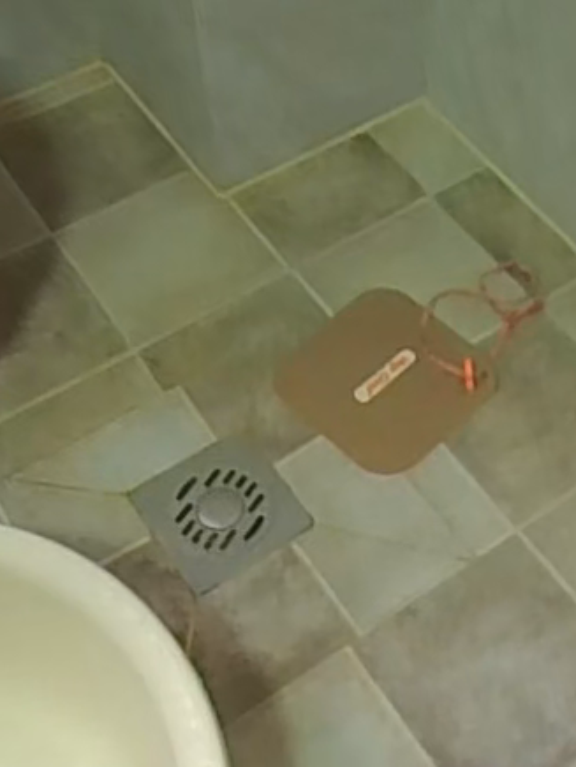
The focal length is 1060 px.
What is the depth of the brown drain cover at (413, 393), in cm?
85.1
